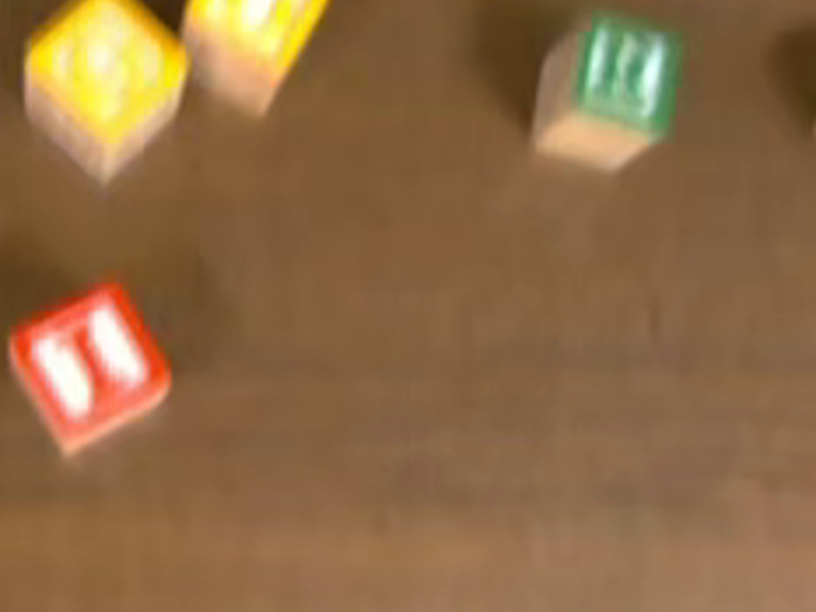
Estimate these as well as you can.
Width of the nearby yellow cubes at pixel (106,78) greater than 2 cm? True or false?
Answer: true
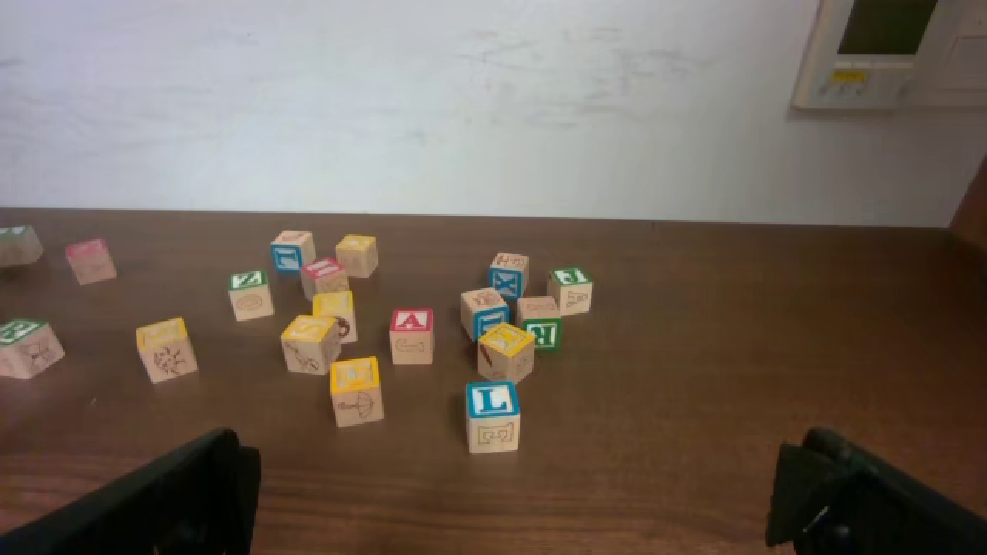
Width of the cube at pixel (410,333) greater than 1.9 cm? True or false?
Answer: true
